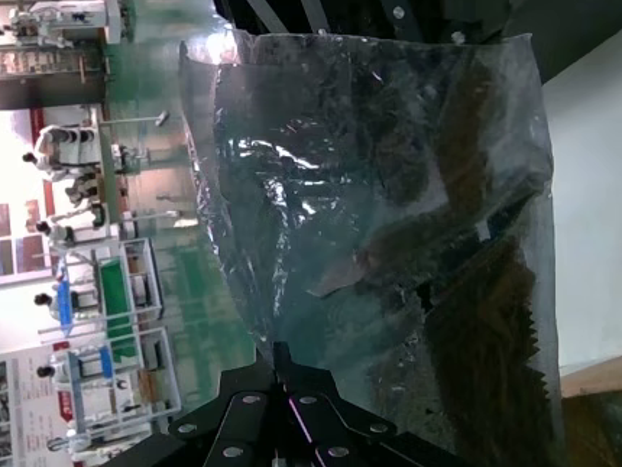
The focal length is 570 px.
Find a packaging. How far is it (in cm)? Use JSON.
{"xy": [375, 171], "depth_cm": 16.4}
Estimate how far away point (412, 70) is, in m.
0.167
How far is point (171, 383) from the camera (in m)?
5.565
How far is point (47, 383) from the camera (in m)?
6.359
